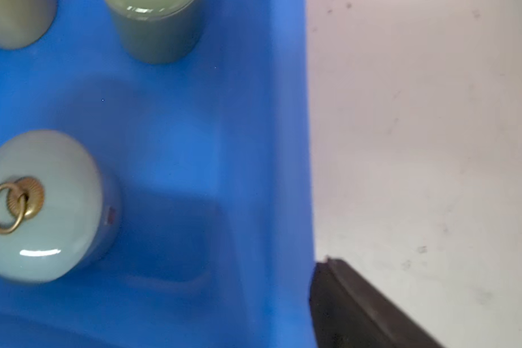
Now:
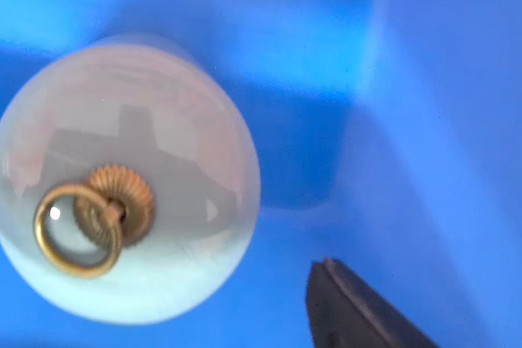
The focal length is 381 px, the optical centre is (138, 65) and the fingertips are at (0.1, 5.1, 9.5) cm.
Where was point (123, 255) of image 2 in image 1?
[26, 226]
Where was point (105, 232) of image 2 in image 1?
[17, 209]
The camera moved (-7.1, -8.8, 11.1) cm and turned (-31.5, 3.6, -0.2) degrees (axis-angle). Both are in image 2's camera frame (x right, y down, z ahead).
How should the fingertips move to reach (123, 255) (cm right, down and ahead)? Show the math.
Same point in image 1: (26, 226)
Lens distortion: small
With the camera's turn undone = (26, 226) rotated by (31.5, -3.6, 0.2) degrees = (8, 8)
Disparity in y = 8 - 255 = -247 px
Pixels from centre = 8 - 65 = -57 px
Depth = (focal length * move down - pixels from centre * move ahead) / disparity = (381 * (-8.8) - (-57) * 11.1) / (-247) = (-3352.8 - (-632.7)) / (-247) = -2720.1 / (-247) = 11.0 cm
Right of the camera: about -0.4 cm
Down from the camera: about 5.1 cm
From the fingertips = (right, down, depth) - fingertips = (-0.4, 5.1, 11.0) - (0.1, 5.1, 9.5) = (-0.5, 0.0, 1.5) cm
Between the fingers? maybe
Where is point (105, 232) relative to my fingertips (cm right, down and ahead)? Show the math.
Same point in image 1: (17, 209)
Lens distortion: small
With the camera's turn undone = (17, 209) rotated by (31.5, -3.6, 0.2) degrees = (-4, -7)
Disparity in y = -7 - 232 = -239 px
Pixels from centre = -7 - 65 = -72 px
Depth = (focal length * move down - pixels from centre * move ahead) / disparity = (381 * (-8.8) - (-72) * 11.1) / (-239) = (-3352.8 - (-799.2)) / (-239) = -2553.6 / (-239) = 10.7 cm
Right of the camera: about -0.9 cm
Down from the camera: about 4.4 cm
From the fingertips = (right, down, depth) - fingertips = (-0.9, 4.4, 10.7) - (0.1, 5.1, 9.5) = (-1.0, -0.7, 1.2) cm
Between the fingers? maybe
